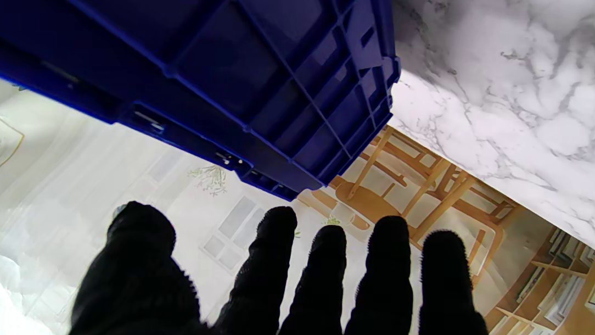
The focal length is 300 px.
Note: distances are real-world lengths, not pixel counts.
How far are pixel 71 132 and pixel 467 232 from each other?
936mm

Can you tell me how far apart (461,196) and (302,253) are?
1.144 feet

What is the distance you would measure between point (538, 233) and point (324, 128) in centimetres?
63.1

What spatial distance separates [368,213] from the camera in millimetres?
640

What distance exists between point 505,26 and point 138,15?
0.176 metres

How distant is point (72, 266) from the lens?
0.651 metres

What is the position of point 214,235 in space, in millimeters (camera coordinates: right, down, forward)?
(-182, 149, 646)

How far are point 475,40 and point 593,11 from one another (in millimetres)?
62

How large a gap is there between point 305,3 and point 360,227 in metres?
0.572

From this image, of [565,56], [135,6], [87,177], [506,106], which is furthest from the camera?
[87,177]

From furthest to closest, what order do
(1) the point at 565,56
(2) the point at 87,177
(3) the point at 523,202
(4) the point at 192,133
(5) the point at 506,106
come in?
(2) the point at 87,177
(3) the point at 523,202
(5) the point at 506,106
(1) the point at 565,56
(4) the point at 192,133

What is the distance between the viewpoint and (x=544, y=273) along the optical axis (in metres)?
0.567

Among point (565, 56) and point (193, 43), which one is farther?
point (565, 56)

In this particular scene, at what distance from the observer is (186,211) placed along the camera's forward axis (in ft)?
2.190

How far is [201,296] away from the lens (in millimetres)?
612

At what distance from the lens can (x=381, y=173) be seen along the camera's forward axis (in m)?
0.663

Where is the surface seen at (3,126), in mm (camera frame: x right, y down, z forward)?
(-741, -102, 751)

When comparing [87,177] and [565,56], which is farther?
[87,177]

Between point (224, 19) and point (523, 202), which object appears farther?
point (523, 202)

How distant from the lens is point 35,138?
735mm

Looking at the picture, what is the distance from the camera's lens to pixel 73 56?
7.3cm

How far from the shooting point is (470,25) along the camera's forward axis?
17.7 cm

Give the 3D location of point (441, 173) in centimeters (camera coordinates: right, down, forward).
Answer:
(30.2, 1.3, 63.1)
